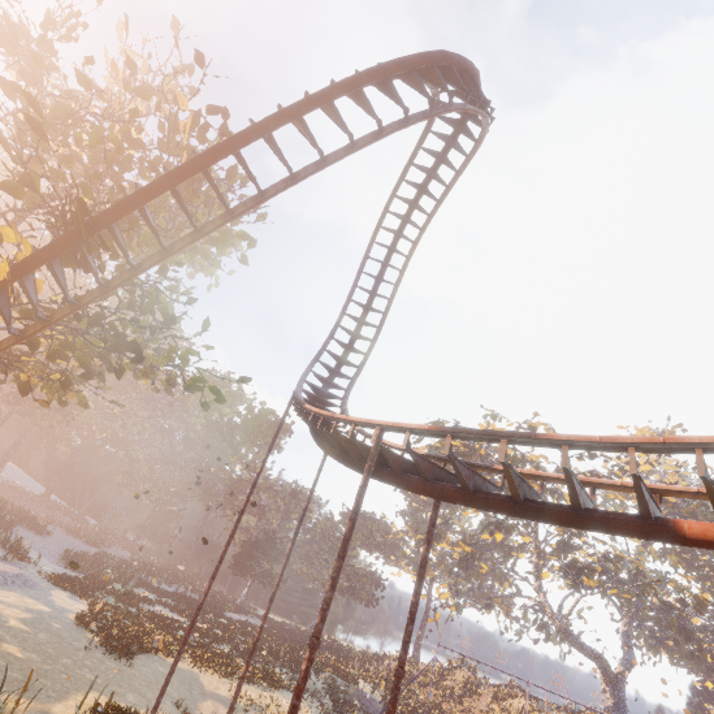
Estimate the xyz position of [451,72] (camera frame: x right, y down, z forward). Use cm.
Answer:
(273, -832, 1215)

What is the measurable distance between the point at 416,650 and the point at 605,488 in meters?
66.9

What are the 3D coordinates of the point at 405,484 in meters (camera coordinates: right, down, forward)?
(1.00, 2.72, 9.05)

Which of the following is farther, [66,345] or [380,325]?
[380,325]

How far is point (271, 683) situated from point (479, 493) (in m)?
23.0

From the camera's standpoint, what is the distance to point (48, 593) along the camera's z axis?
906 inches

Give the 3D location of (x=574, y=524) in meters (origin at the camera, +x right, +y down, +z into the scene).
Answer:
(3.40, 2.64, 6.84)

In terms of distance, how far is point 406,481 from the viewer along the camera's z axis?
9.03 metres

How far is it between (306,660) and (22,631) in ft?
55.4

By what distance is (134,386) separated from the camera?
57.6 m

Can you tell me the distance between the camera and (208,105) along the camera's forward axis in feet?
44.7

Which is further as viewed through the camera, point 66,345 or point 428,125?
point 428,125

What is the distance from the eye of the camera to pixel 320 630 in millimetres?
7132

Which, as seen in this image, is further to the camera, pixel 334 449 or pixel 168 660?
pixel 168 660

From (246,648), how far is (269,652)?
71.9 inches

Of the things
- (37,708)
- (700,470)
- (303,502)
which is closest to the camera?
(700,470)

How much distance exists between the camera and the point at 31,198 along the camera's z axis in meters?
11.7

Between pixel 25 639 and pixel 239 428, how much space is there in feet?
160

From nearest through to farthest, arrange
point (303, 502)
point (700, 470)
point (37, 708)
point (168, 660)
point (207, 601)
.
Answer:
point (700, 470) → point (37, 708) → point (168, 660) → point (207, 601) → point (303, 502)

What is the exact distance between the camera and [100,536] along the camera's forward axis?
54.9 meters

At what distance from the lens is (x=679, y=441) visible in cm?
570

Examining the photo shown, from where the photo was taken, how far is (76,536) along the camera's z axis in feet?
172

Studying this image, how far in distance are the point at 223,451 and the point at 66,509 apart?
101 ft
